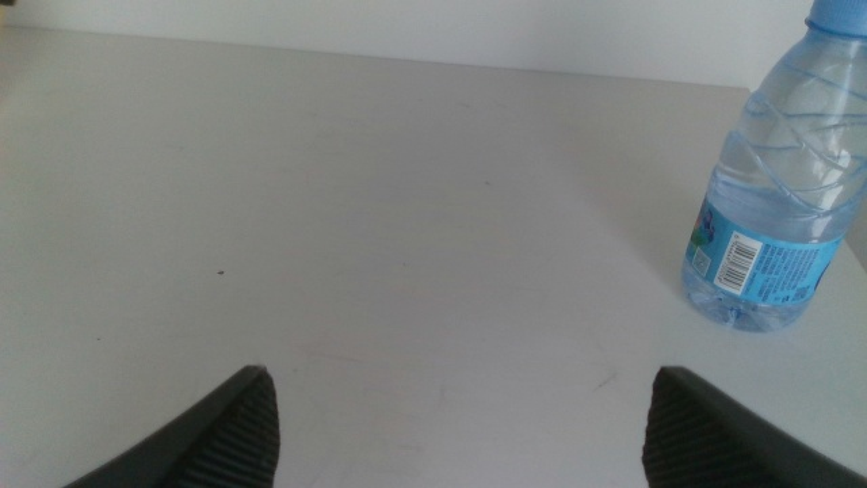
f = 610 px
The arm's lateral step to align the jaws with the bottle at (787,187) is 15 cm to the right.
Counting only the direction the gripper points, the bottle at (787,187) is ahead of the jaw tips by 17 cm.
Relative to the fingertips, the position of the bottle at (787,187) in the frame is higher.
